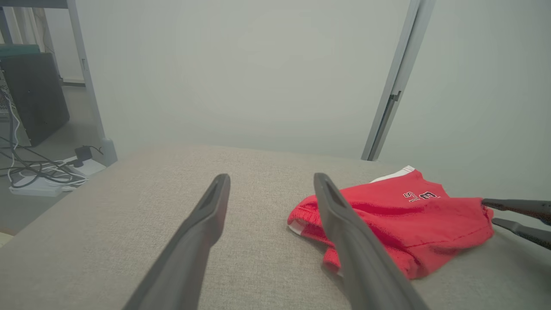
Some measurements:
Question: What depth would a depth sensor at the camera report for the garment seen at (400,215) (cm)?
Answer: Approximately 26.3 centimeters.

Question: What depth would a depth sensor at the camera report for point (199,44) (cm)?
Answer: Approximately 62.4 centimeters.

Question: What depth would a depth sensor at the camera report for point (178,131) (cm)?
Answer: Approximately 74.4 centimeters.

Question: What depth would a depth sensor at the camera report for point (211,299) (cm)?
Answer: Approximately 18.4 centimeters.

